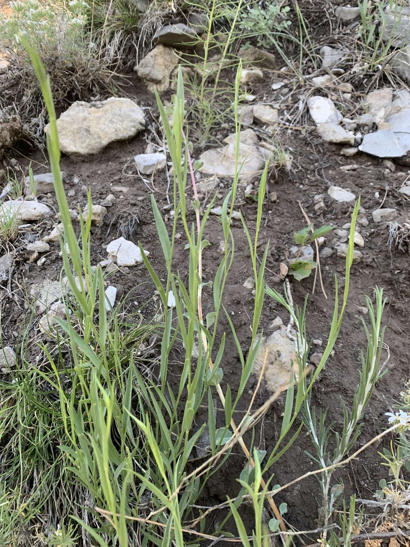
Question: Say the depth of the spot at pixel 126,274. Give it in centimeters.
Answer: About 56.6 centimeters.

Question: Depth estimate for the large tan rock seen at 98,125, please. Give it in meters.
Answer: Somewhere near 0.724 meters.

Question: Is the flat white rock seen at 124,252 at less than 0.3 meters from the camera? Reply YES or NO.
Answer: NO

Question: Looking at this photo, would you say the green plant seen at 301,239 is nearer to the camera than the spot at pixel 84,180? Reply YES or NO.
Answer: YES

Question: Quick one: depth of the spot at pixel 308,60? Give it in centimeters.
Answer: About 82.7 centimeters.

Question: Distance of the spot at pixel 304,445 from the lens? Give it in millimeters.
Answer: It's about 465 millimeters away.

